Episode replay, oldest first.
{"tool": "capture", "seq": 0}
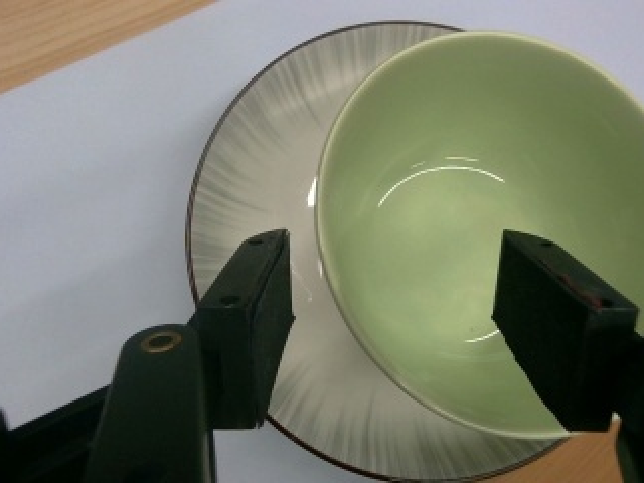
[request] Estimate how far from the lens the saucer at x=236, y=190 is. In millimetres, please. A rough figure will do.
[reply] 238 mm
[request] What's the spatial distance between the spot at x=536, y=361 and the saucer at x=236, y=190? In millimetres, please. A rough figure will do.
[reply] 184 mm
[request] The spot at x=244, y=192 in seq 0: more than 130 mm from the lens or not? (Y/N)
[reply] Y
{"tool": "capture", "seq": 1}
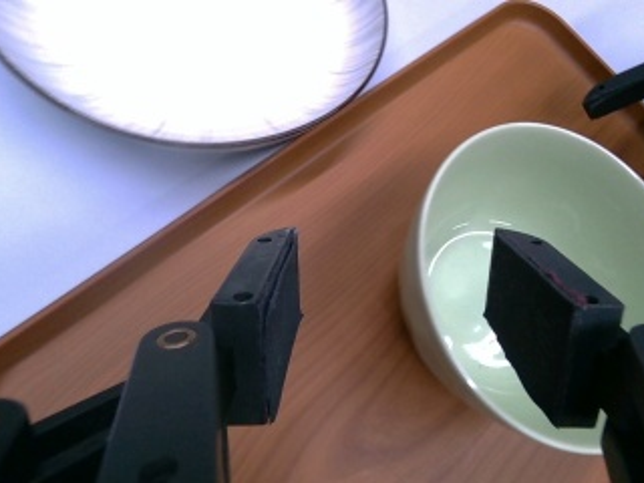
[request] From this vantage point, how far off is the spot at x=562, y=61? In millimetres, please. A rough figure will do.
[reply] 350 mm
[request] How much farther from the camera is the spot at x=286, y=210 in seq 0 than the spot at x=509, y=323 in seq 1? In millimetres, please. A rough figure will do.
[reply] 154 mm
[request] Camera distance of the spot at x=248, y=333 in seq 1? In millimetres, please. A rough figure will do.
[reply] 76 mm
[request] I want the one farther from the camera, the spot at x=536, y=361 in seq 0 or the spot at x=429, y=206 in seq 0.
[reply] the spot at x=429, y=206 in seq 0
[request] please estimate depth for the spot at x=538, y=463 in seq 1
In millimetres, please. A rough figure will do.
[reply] 243 mm
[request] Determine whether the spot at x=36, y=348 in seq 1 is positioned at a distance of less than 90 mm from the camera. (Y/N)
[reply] N
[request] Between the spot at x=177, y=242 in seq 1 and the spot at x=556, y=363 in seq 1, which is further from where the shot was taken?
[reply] the spot at x=177, y=242 in seq 1
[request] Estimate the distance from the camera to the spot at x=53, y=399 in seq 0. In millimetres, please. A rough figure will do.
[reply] 208 mm
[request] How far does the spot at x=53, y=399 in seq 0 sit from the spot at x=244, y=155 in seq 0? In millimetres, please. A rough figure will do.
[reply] 148 mm
